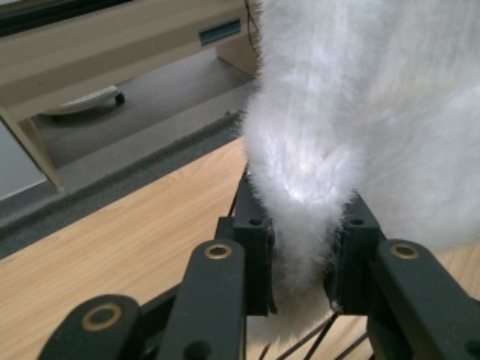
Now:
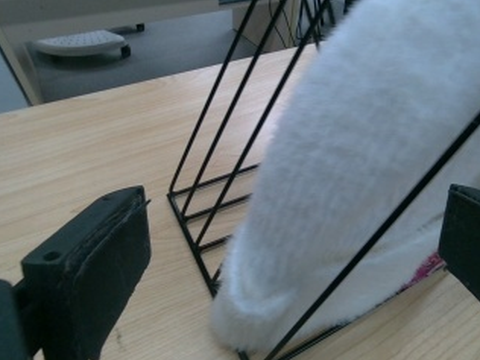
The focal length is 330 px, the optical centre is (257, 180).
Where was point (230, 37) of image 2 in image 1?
[215, 66]
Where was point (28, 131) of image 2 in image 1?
[71, 252]
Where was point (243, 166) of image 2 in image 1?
hidden
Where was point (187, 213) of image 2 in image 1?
hidden
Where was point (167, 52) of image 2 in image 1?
[159, 92]
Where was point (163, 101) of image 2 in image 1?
[177, 199]
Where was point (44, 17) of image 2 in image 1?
[44, 91]
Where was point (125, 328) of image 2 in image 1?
out of view
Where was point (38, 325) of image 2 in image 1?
on the gripper
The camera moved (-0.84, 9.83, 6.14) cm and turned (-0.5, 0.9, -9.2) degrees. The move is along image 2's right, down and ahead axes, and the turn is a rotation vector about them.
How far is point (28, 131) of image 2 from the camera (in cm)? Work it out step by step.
In image 1: (71, 252)
Lens distortion: small
Corrected for the turn = (71, 252) rotated by (0.5, -0.9, 9.2) degrees = (55, 218)
Shift in y = 218 − 131 = 87 px
Pixels from centre = 218 − 180 = 38 px
Depth = (focal length × move down − pixels from centre × move ahead) ÷ shift = (330 × 9.83 − 38 × 6.14) ÷ 87 = (3243.9 − 233.32) ÷ 87 = 3010.58 ÷ 87 = 34.6 cm
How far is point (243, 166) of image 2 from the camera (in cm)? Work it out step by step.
In image 1: hidden, so can't triangulate
Estimated depth ≈ 31.1 cm
